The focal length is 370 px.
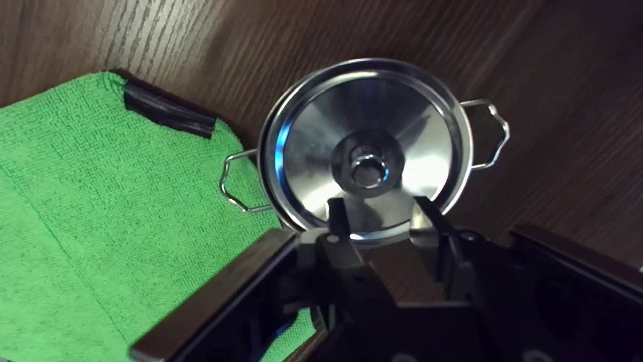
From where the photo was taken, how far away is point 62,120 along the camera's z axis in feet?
0.68

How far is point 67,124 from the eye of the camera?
0.687 ft

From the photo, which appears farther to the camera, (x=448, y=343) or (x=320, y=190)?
(x=320, y=190)

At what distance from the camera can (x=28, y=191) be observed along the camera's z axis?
231mm

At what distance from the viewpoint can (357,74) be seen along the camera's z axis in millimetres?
163

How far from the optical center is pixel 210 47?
189 mm

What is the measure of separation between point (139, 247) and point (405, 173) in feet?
0.60

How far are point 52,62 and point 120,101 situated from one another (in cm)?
3.9

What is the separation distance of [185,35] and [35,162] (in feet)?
0.41

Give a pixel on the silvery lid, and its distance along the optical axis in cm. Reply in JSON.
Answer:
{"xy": [314, 151], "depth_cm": 17.9}

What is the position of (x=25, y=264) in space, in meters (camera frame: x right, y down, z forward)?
(-0.206, 0.057, 0.257)

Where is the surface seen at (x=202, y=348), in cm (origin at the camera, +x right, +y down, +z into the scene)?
(-2.7, 3.7, 8.2)

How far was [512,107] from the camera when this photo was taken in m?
0.19

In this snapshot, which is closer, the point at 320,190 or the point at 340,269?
the point at 340,269

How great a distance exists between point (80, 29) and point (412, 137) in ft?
0.58

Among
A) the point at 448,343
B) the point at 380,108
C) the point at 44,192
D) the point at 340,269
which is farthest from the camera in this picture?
the point at 44,192

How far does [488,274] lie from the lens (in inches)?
3.86

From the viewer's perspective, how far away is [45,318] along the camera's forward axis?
279mm
